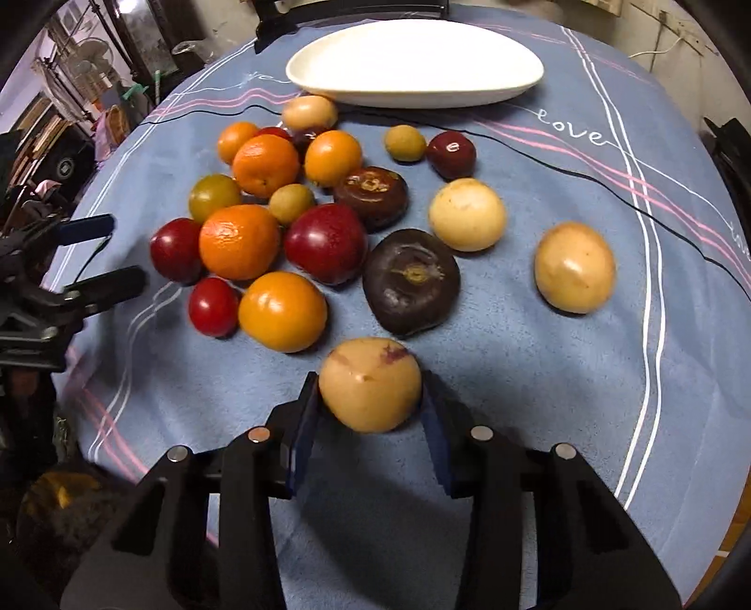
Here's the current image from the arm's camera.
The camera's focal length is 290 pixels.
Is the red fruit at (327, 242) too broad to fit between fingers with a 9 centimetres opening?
no
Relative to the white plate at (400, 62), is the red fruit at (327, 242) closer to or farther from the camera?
closer
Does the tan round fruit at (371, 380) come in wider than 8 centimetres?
no
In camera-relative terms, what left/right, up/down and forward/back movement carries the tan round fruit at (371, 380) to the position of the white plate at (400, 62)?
right: 3.0 centimetres, up: 28.5 centimetres, forward: 12.7 centimetres
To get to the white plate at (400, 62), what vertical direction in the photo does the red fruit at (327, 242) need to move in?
up
